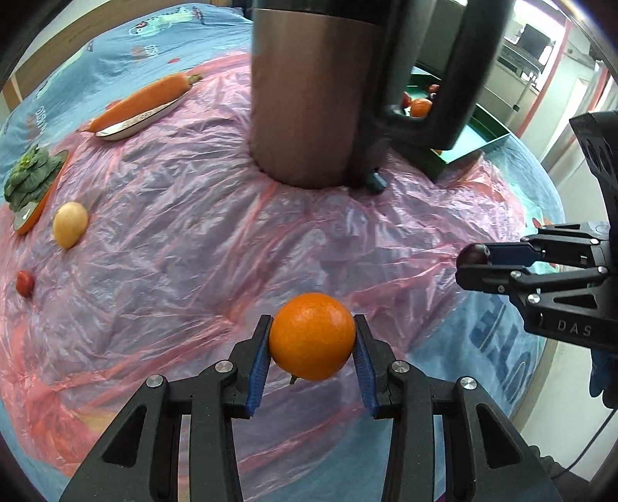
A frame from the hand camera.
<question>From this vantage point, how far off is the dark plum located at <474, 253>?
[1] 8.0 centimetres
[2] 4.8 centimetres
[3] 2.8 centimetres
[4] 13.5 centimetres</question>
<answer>4</answer>
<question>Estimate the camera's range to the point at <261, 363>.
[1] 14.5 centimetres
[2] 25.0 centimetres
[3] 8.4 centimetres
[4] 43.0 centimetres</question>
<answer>3</answer>
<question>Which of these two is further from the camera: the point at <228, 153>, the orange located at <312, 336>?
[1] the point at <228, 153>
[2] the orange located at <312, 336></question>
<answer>1</answer>
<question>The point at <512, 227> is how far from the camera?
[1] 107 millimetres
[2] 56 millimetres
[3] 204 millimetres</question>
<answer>3</answer>
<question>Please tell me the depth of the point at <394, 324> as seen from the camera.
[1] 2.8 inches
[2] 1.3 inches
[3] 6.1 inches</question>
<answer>3</answer>
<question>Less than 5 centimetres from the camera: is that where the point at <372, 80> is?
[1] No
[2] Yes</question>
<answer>1</answer>
